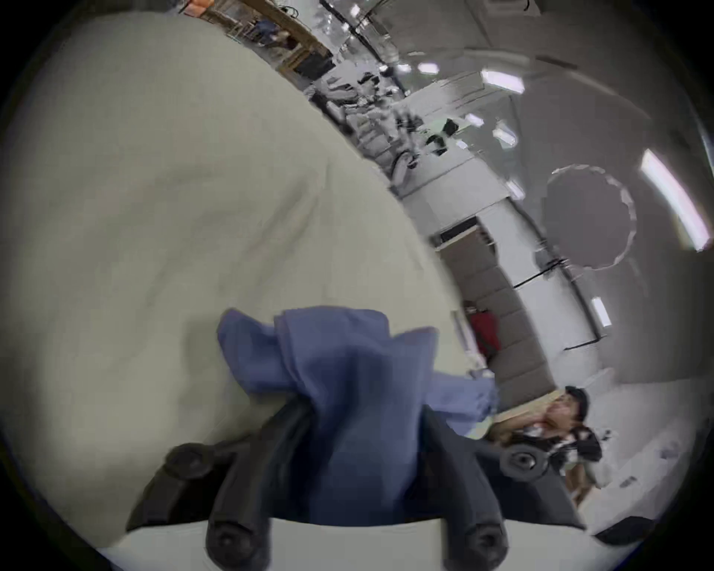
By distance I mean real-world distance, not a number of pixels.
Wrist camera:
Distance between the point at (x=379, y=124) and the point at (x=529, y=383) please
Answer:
approx. 422 cm
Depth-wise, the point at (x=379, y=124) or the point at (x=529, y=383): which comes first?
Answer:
the point at (x=529, y=383)
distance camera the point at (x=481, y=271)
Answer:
approx. 116 cm
